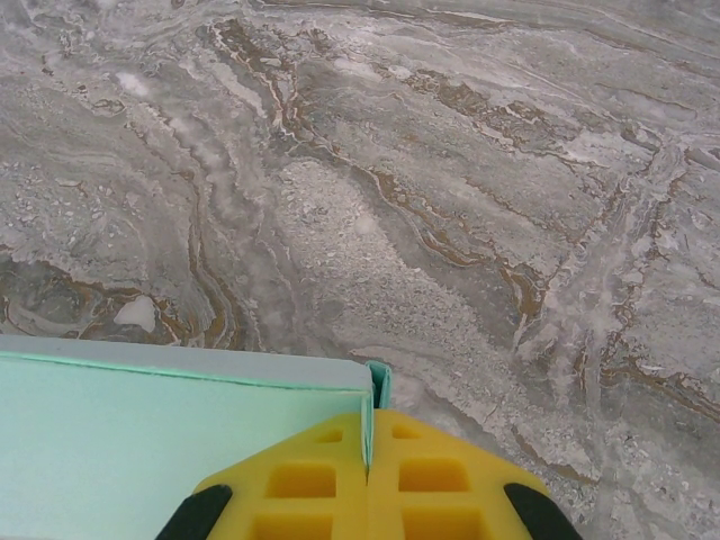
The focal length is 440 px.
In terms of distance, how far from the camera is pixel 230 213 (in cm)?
25.2

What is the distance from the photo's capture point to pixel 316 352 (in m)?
0.213

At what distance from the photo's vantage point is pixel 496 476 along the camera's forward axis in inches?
2.58

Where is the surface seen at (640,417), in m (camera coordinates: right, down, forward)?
(0.128, 0.067, 0.199)

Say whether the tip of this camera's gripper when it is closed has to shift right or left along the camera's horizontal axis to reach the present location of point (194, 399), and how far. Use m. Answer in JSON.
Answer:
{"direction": "left", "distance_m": 0.037}

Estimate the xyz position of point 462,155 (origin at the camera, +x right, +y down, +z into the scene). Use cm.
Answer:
(6.4, -7.2, 27.6)

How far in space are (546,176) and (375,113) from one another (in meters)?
0.117

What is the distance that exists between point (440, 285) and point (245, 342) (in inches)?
4.05

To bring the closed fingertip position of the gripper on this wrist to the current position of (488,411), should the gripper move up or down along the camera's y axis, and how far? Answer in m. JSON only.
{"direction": "down", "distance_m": 0.029}

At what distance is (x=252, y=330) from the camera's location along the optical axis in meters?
0.218

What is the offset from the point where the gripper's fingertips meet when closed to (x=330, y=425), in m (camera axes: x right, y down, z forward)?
(-0.007, -0.005, -0.009)

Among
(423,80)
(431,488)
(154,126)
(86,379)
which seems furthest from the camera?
(423,80)

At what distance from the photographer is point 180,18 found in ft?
1.123

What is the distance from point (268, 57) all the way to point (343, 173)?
0.125m

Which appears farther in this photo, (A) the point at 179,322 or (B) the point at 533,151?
(B) the point at 533,151

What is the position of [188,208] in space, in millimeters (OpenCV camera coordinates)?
(-100, -36, 253)

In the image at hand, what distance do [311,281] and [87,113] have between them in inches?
7.91

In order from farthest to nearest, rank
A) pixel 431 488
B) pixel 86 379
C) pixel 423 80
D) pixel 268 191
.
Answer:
pixel 423 80 > pixel 268 191 > pixel 86 379 > pixel 431 488

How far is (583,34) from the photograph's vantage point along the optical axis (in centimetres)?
33.9

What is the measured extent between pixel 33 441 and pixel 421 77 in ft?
0.986

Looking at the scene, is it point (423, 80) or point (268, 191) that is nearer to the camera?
point (268, 191)

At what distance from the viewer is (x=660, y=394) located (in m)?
0.204

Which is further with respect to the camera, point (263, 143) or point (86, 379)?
point (263, 143)

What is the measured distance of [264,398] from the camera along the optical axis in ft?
0.304

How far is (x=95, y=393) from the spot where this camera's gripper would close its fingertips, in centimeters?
6.0

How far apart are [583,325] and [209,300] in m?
0.190

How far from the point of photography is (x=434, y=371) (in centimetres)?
20.8
